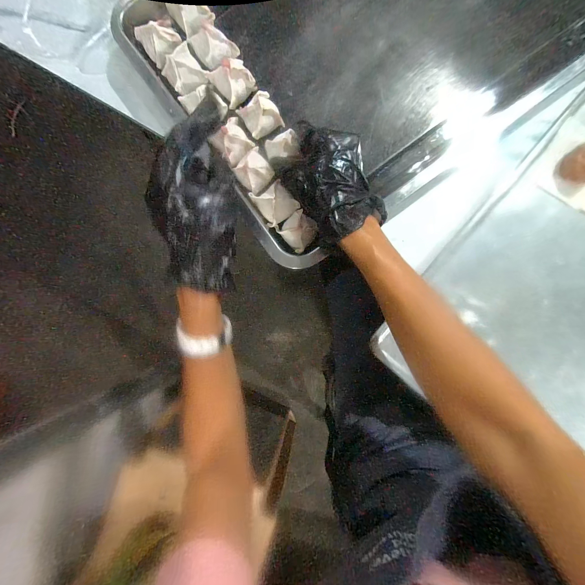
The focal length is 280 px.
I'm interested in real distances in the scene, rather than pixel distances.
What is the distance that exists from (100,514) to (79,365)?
32.3 centimetres

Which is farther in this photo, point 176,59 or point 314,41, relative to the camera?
point 314,41

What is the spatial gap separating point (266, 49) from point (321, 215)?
261 millimetres

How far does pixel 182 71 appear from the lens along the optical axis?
0.326m

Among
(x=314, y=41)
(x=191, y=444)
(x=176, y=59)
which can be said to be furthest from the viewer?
(x=314, y=41)

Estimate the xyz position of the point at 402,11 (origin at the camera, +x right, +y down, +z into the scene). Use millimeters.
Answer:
(136, -348, 344)

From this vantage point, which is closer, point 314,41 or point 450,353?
point 450,353

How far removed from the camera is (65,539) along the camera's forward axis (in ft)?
1.777

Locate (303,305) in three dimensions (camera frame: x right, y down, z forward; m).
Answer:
(0.039, 0.045, 1.004)

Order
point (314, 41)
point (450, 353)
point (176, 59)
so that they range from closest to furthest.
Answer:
1. point (450, 353)
2. point (176, 59)
3. point (314, 41)

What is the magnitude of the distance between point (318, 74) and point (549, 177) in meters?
0.304

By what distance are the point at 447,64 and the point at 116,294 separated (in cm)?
79.7

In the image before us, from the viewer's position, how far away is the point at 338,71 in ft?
1.158

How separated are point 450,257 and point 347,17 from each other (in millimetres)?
331

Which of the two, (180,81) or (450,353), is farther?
(180,81)

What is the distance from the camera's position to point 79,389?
1.981ft

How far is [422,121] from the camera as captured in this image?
1.108 feet

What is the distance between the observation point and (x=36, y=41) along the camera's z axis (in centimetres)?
36.1

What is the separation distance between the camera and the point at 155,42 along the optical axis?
0.330 meters

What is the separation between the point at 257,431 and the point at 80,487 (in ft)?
1.612

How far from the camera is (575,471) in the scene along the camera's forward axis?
17.6 centimetres

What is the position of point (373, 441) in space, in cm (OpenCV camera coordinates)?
(11.3, 20.9, 39.8)

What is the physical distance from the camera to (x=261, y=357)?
984 mm
